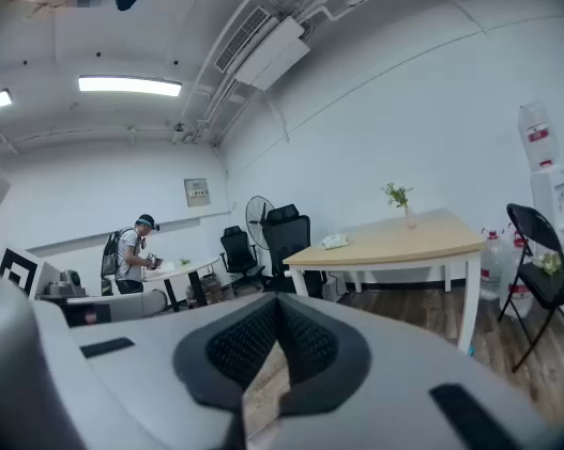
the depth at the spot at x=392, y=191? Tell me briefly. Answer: The spot at x=392, y=191 sits about 0.83 meters away.
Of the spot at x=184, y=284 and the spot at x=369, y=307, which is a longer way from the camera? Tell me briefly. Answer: That would be the spot at x=184, y=284.
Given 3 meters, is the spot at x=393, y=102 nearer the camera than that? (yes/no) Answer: yes
